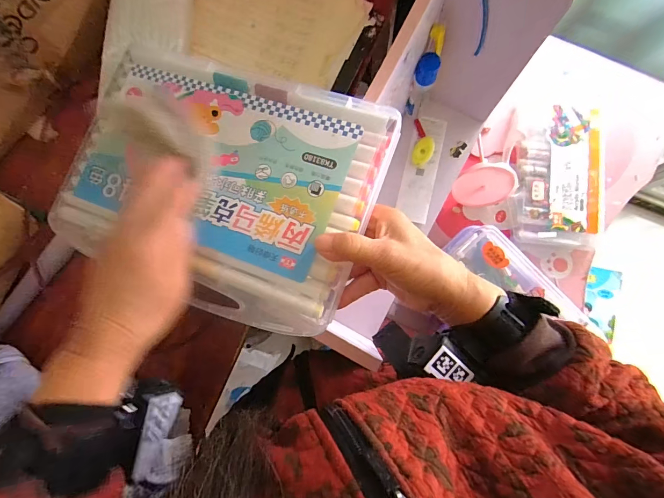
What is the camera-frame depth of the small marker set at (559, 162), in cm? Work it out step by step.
Opposite edges: (558, 102), (560, 238)
Actual size across the line of sight ≈ 24.6 cm
Size in pixels = √((560 - 558)² + (238 - 102)²) = 136 px
Focal length ≈ 350 px
Distance = focal length × actual size / size in pixels = 350 × 24.6 / 136 = 63.3 cm
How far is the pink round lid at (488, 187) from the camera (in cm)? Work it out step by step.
Opposite edges: (452, 185), (518, 185)
Actual size across the line of sight ≈ 11.1 cm
Size in pixels = 518 - 452 = 66 px
Distance = focal length × actual size / size in pixels = 350 × 11.1 / 66 = 58.9 cm
